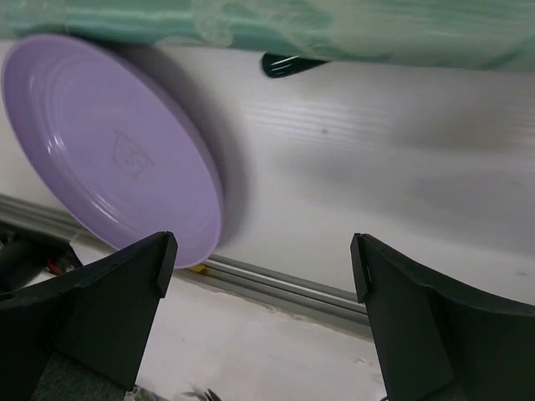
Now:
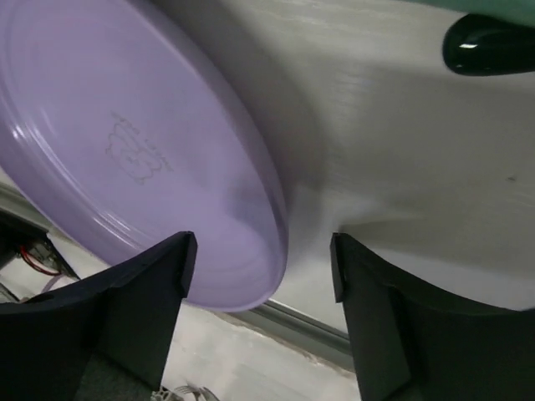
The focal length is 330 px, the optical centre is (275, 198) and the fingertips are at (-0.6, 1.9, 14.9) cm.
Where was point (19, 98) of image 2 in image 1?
[53, 124]
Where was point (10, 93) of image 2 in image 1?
[48, 122]
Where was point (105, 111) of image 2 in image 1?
[108, 127]
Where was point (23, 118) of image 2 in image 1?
[54, 136]
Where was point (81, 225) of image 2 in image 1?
[92, 217]
